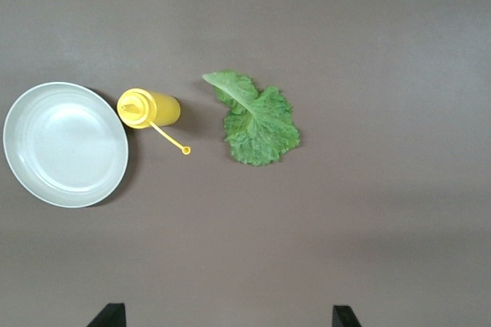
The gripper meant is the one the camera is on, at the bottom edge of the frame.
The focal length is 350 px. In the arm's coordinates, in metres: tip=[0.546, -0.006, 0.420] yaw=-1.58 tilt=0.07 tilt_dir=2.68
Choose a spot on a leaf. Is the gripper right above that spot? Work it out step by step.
Leaf: at (262, 133)
Where the gripper would land: (254, 176)
Gap right in the picture: about 0.014 m
Gap up in the picture: about 0.069 m
Picture right, in the arm's axes = (cos(yaw), sin(yaw)) = (cos(-1.58), sin(-1.58)) = (-0.009, -1.000)
Picture up, in the arm's axes = (-sin(yaw), cos(yaw)) = (1.000, -0.009)
Move = gap right * picture right + gap up * picture up = 0.014 * (-0.009, -1.000) + 0.069 * (1.000, -0.009) = (0.069, -0.015) m
Target = tip + move = (0.546, -0.006) + (0.069, -0.015) = (0.615, -0.021) m
Distance to move = sqrt(0.069^2 + (-0.015)^2) = 0.071 m
Lined up (within 0.02 m)? 0.071 >= 0.02, so no
